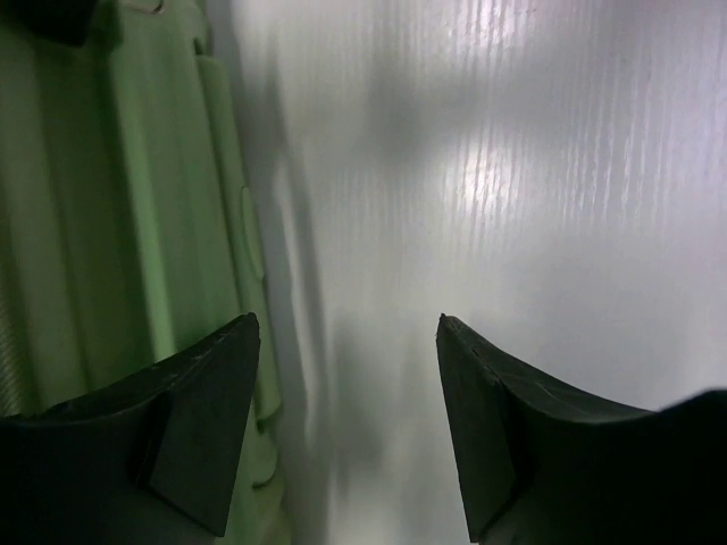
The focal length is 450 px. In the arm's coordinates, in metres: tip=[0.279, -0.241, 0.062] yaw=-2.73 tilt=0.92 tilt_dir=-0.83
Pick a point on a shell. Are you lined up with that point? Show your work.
Shell: pixel (115, 204)
Spot straight below the gripper: (396, 313)
Error right in the picture ≈ -0.062 m
Error up in the picture ≈ 0.040 m
Picture right, in the arm's axes = (cos(yaw), sin(yaw)) = (cos(-2.73), sin(-2.73)) = (-0.916, -0.400)
Picture up, in the arm's axes = (-sin(yaw), cos(yaw)) = (0.400, -0.916)
Move = error right × picture right + error up × picture up = -0.062 × (-0.916, -0.400) + 0.040 × (0.400, -0.916) = (0.073, -0.012) m
Goal = tip + move = (0.279, -0.241) + (0.073, -0.012) = (0.352, -0.253) m
Distance to move = √(0.073² + (-0.012)²) = 0.074 m
Lined up (within 0.02 m)? 0.074 ≥ 0.02, so no
